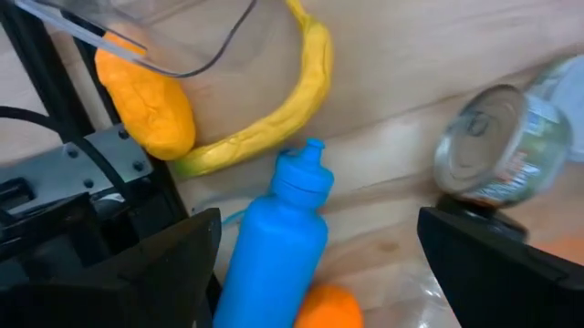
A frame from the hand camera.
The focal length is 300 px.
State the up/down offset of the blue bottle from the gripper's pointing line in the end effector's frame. Go 3.1 in down.
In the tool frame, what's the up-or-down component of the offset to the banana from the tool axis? Roughly 0.5 in up.
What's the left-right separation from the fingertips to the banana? Maybe 1.1 in to the left.
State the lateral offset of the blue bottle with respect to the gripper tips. Approximately 0.9 in to the left.
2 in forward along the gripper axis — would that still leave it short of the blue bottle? Yes
